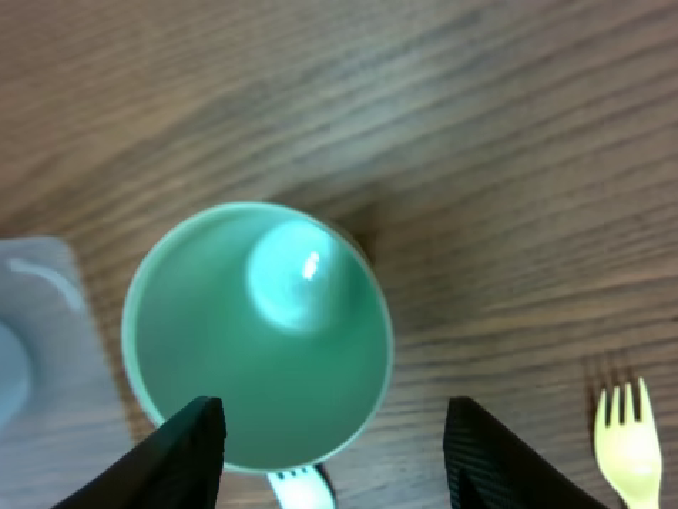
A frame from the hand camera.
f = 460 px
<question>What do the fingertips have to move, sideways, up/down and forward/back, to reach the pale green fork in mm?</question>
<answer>Right by 127 millimetres; down by 82 millimetres; forward by 74 millimetres</answer>
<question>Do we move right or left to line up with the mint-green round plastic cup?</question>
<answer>Left</answer>
